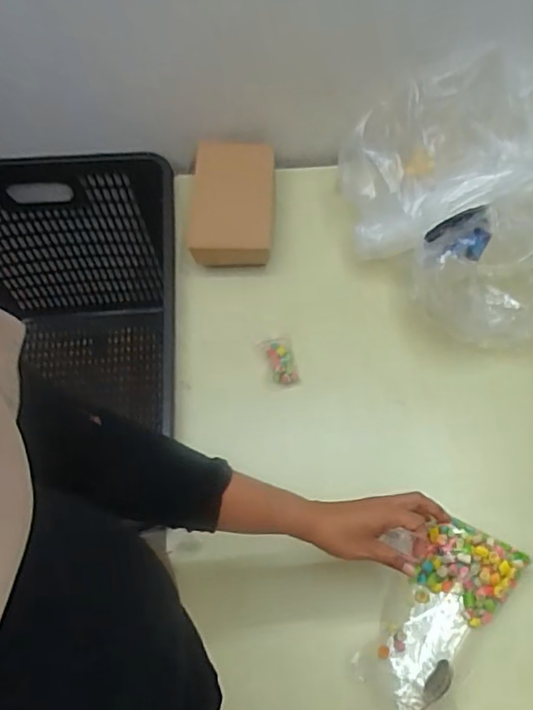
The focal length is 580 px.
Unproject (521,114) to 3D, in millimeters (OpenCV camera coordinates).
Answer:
(357, -327, 822)

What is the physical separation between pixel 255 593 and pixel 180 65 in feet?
2.275

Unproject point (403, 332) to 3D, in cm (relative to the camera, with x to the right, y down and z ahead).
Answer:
(18.6, -2.7, 77.1)

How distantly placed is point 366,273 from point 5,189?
0.562 m

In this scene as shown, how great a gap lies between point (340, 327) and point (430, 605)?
383 millimetres

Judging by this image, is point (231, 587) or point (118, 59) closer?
point (231, 587)

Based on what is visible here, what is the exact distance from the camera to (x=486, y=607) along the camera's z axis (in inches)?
23.51

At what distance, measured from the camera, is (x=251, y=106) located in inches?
34.96

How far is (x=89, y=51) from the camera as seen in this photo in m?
0.849

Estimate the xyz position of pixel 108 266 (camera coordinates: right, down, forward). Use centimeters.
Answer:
(-27.0, -14.6, 111.7)

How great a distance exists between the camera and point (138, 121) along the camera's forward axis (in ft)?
3.008

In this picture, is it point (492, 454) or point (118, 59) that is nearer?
point (492, 454)

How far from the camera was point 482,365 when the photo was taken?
0.746 metres

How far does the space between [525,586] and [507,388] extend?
254 mm

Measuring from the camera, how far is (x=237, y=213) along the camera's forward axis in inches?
39.11

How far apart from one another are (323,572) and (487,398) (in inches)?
12.28

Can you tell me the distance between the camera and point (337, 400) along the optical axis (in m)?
0.791

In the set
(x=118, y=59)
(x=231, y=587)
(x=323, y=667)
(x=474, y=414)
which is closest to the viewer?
(x=323, y=667)

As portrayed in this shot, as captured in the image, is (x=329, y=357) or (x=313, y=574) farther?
(x=329, y=357)

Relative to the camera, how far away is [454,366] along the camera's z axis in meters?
0.752

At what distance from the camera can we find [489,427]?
726mm

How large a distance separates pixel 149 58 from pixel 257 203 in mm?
235

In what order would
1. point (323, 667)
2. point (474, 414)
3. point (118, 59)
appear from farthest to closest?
point (118, 59), point (474, 414), point (323, 667)
